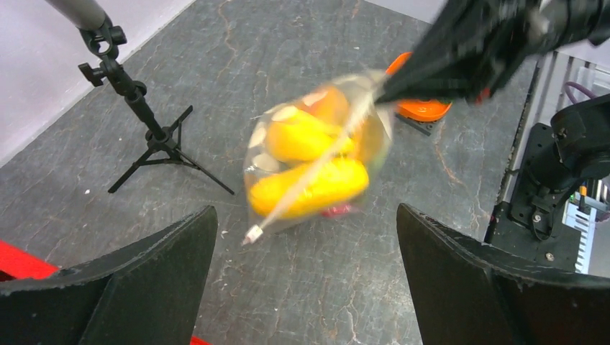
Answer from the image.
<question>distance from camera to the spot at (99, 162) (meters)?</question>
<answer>0.492</answer>
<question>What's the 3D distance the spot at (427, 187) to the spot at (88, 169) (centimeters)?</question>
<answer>53.3</answer>
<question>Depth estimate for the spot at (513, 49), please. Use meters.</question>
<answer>0.221</answer>
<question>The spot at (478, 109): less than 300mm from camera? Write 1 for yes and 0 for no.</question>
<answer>0</answer>
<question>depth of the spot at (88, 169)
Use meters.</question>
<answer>0.486</answer>
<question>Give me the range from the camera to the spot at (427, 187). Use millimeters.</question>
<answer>479</answer>
